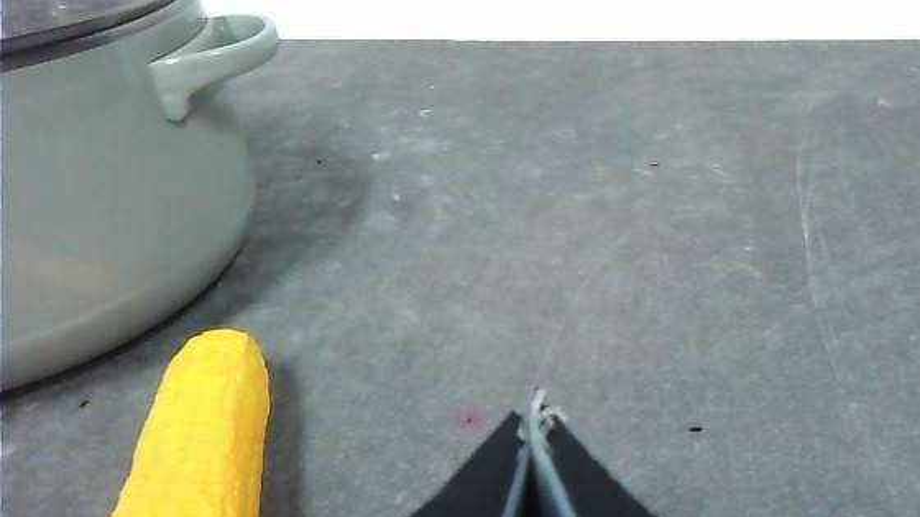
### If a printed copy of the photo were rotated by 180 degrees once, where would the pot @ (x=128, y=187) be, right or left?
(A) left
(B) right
B

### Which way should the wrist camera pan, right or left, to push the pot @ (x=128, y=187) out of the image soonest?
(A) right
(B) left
A

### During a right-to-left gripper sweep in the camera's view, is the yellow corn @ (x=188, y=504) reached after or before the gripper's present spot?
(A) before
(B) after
B

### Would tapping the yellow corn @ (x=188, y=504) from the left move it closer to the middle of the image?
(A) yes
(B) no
A

